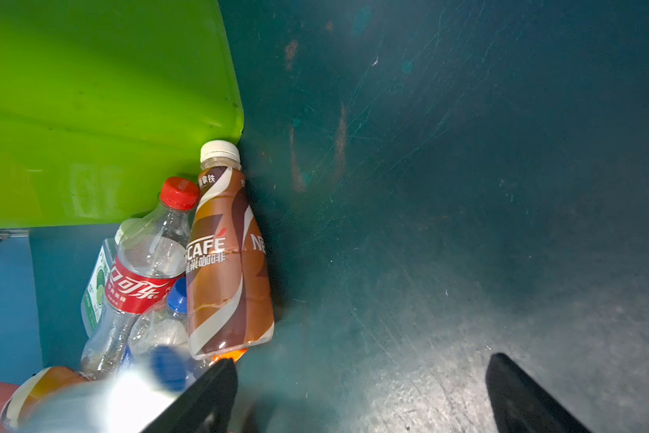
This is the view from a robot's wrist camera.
In real life, the brown Nescafe bottle located at x=231, y=322 is about 16.2 cm long.
Relative to the camera, the brown Nescafe bottle located at x=231, y=322 sits at a depth of 18.1 cm.
